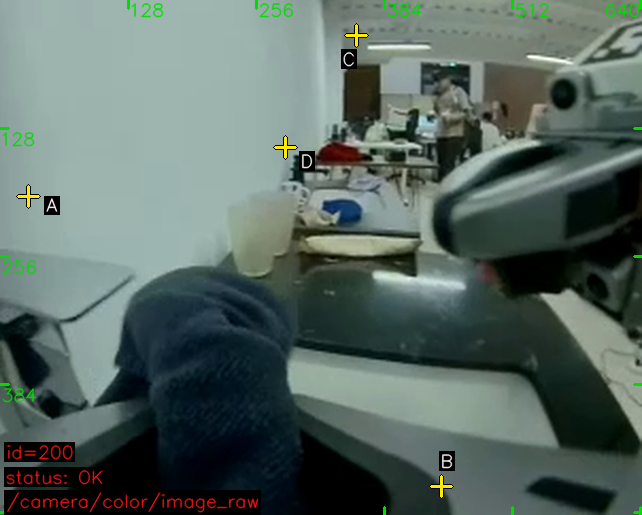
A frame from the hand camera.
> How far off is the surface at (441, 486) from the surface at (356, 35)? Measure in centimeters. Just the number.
544.6
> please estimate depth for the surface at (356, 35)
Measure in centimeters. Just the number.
432.3
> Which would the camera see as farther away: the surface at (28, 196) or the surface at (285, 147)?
surface at (285, 147)
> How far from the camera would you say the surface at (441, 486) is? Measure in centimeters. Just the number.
5.7
